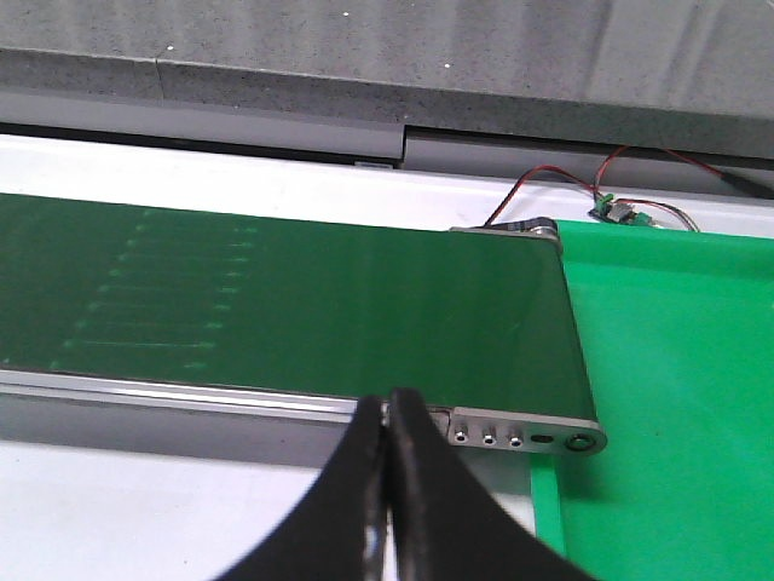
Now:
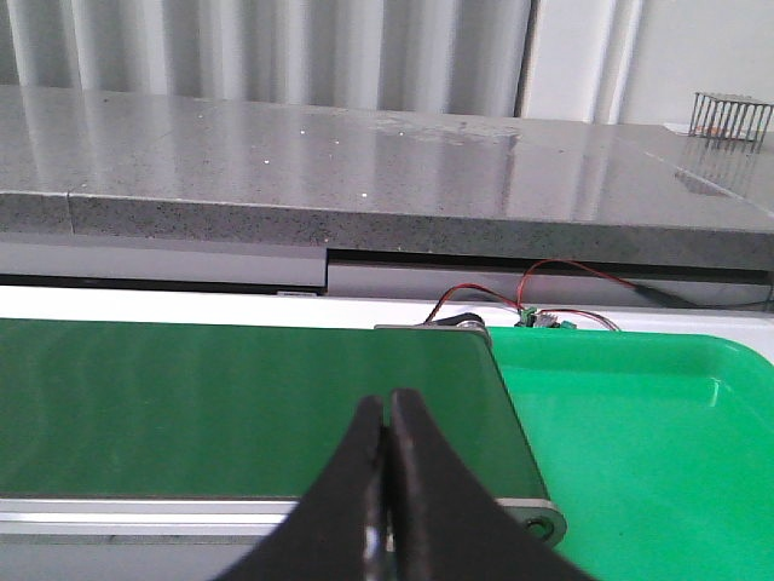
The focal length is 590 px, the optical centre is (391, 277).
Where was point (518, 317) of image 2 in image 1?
[593, 203]
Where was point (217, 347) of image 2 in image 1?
[307, 242]
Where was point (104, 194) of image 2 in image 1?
[190, 60]
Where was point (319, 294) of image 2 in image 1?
[395, 167]
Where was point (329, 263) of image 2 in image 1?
[407, 137]
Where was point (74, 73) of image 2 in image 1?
out of view
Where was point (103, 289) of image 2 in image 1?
[193, 152]
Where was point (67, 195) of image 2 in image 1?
[155, 61]
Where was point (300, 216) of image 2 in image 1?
[381, 91]
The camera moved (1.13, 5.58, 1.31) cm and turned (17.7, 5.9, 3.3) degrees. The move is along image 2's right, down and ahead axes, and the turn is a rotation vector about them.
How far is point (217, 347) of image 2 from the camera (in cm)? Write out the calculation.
In image 1: (307, 242)
Lens distortion: small
With the camera's turn undone = (307, 242) rotated by (-17.7, -5.9, -3.3) degrees = (243, 436)
Shift in y = 436 - 347 = 89 px
Pixels from centre = 436 - 277 = 159 px
Depth = (focal length × move down - pixels from centre × move ahead) / shift = (590 × 5.58 - 159 × 1.31) / 89 = (3292.2 - 208.29) / 89 = 3083.91 / 89 = 34.7 cm
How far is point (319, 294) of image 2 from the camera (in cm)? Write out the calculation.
In image 1: (395, 167)
Lens distortion: small
With the camera's turn undone = (395, 167) rotated by (-17.7, -5.9, -3.3) degrees = (333, 353)
Shift in y = 353 - 294 = 59 px
Pixels from centre = 353 - 277 = 76 px
Depth = (focal length × move down - pixels from centre × move ahead) / shift = (590 × 5.58 - 76 × 1.31) / 59 = (3292.2 - 99.56) / 59 = 3192.64 / 59 = 54.1 cm
